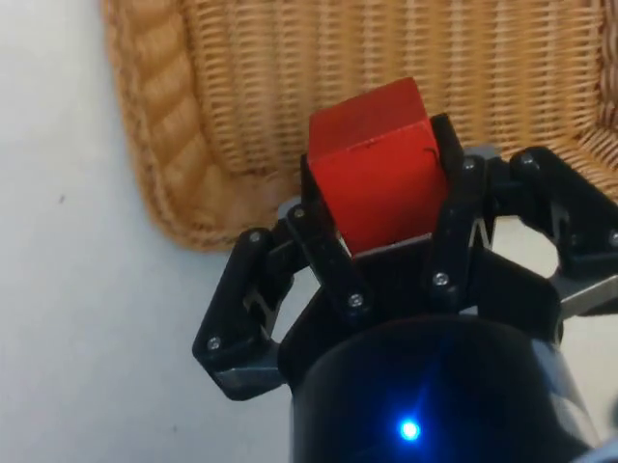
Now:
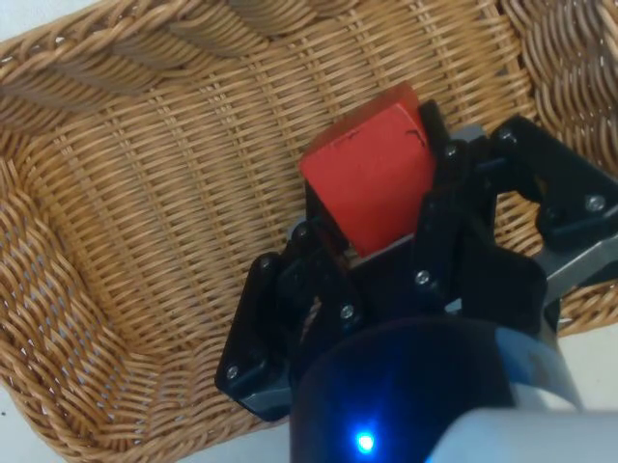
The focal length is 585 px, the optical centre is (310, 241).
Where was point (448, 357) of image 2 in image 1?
on the gripper
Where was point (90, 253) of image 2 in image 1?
[206, 64]
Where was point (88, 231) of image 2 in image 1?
[210, 43]
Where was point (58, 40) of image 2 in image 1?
out of view
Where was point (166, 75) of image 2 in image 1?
out of view
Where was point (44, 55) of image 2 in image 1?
out of view
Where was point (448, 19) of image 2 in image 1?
out of view
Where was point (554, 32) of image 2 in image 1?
out of view
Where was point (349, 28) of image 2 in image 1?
out of view
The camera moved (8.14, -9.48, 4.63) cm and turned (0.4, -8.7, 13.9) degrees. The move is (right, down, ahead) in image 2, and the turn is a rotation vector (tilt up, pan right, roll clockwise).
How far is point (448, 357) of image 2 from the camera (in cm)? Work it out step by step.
In image 1: it moves with the camera, so can't triangulate
Depth by eye ~ 11.4 cm
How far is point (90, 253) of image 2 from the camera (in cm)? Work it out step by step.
In image 1: (206, 64)
Lens distortion: small
Without the rotation = (206, 64) rotated by (-0.4, 8.7, -13.9) degrees = (257, 91)
Shift in x = 257 - 90 = 167 px
Pixels from centre = 257 - 310 = -53 px
Depth = (focal length * move right - pixels from centre * move ahead) / shift = (585 * 8.14 - (-53) * 4.63) / 167 = (4761.9 - (-245.39)) / 167 = 5007.29 / 167 = 30.0 cm
